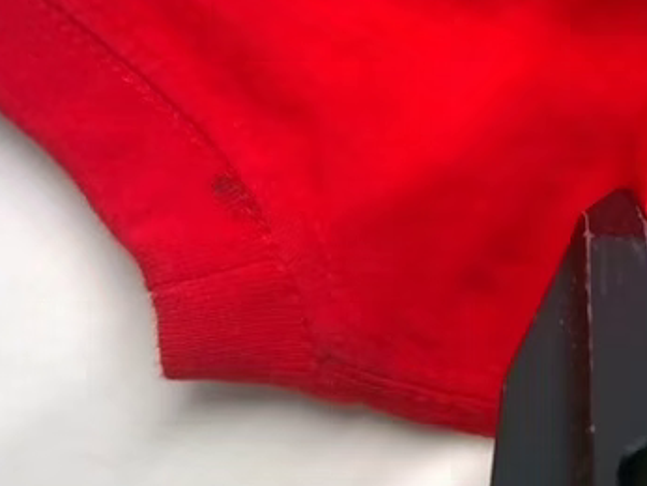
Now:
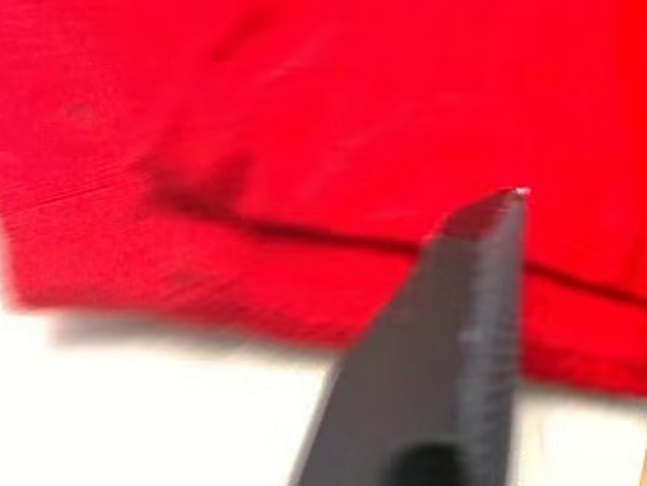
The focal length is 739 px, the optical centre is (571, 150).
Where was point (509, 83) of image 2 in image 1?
out of view
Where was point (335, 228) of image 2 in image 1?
out of view
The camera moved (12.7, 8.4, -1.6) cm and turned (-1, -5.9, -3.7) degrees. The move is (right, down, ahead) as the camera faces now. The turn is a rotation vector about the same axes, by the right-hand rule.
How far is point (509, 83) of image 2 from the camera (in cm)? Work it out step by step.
Match in image 1: out of view, so can't triangulate
Depth ≈ 12.0 cm
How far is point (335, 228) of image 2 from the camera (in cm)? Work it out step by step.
Match in image 1: out of view, so can't triangulate
Depth ≈ 10.3 cm
